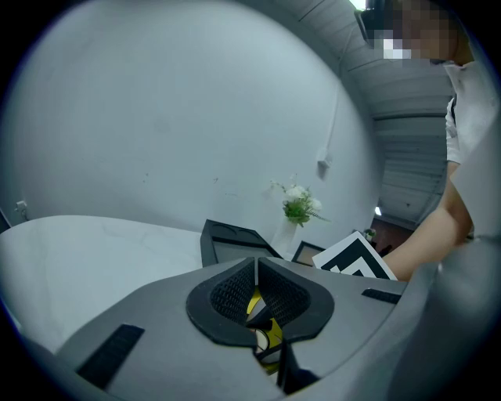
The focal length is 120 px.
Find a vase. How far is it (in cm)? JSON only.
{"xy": [286, 230], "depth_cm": 44.1}
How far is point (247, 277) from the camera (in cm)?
8.9
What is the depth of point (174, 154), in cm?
35.2
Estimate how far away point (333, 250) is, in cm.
10.9
